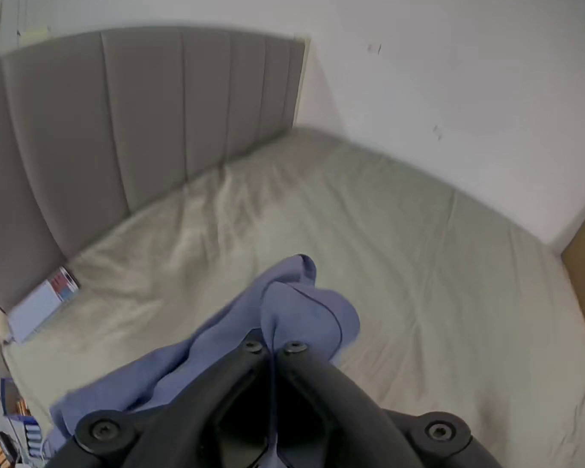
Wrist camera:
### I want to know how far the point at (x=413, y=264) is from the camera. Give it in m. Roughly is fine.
~0.46 m

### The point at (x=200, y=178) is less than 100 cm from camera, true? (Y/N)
Y

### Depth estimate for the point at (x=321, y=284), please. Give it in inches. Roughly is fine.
~15 in

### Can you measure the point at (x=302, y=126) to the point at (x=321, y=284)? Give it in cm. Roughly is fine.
~83 cm

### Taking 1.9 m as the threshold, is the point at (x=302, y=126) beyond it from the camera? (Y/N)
N

